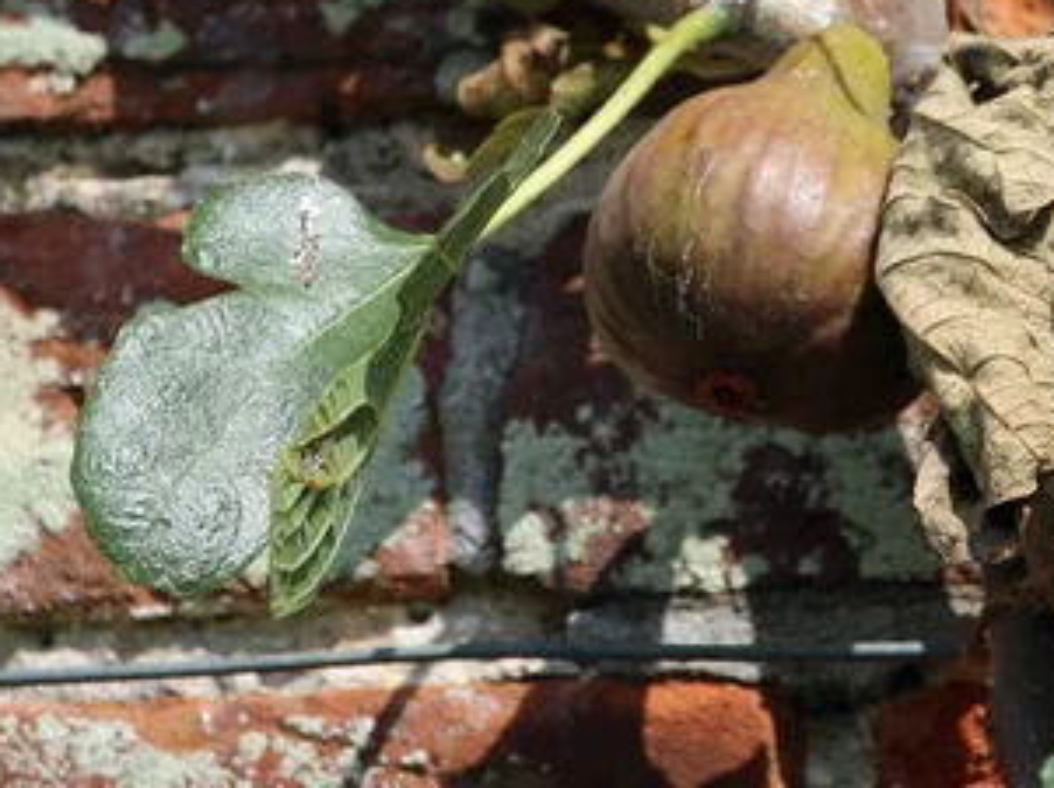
1. How long is the green leaf near 257,369 in actual size in centimetres? Roughly is fine.
8 cm
2. Checking: how far is the green leaf near 257,369 from my camera right now in centimetres? Roughly is fine.
51 cm
